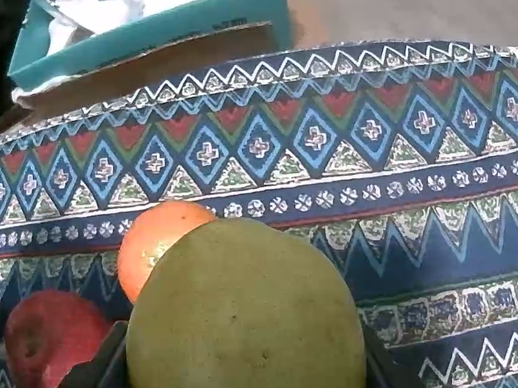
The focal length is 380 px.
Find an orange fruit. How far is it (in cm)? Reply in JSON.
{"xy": [153, 232], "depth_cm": 17.7}
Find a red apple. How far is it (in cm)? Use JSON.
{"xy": [55, 331], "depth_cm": 16.8}
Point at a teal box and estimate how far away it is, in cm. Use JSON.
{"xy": [262, 2], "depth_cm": 35.5}
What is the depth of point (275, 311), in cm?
8.2
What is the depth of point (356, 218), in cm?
21.1
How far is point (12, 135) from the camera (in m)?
0.266
